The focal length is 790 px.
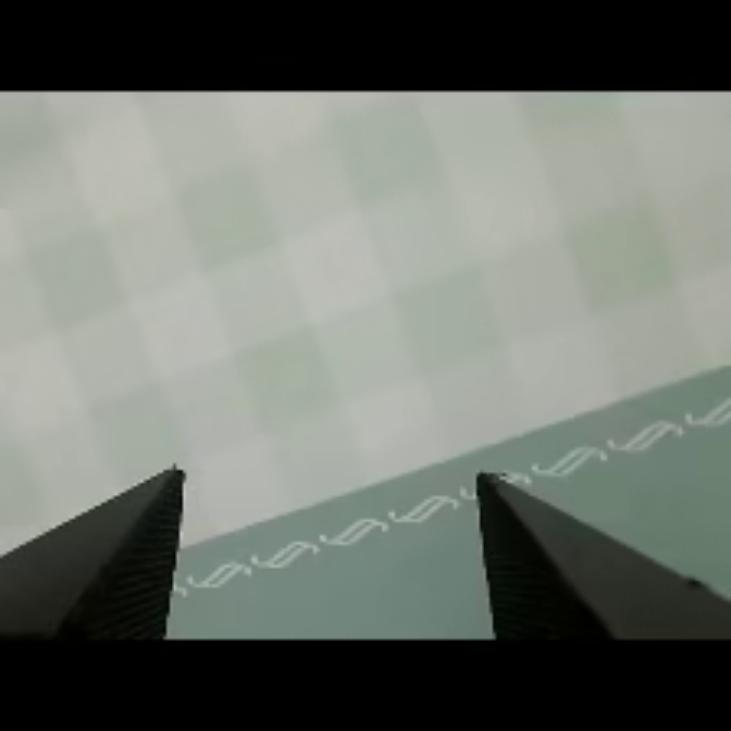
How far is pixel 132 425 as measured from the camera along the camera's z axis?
1.240ft

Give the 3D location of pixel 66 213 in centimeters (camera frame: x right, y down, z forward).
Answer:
(-12.8, -7.7, 36.6)

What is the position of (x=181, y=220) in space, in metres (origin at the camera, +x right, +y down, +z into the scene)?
(-0.073, -0.073, 0.360)

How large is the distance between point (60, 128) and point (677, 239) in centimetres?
28.0

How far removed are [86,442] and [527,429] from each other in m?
0.210

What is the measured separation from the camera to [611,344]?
346 mm

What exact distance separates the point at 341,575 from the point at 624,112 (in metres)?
0.243

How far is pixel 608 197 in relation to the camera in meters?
0.336

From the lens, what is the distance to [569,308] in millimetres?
346

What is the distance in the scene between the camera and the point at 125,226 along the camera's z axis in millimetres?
364

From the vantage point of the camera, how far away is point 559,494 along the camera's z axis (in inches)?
14.13

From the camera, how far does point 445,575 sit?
37.0 cm

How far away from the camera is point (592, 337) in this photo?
13.66 inches

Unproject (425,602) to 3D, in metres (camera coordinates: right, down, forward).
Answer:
(0.041, 0.107, 0.373)

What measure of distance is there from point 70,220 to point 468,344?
194 millimetres

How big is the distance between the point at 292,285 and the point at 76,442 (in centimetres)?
13.2

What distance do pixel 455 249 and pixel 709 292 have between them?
0.111 meters

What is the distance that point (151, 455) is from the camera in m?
0.379
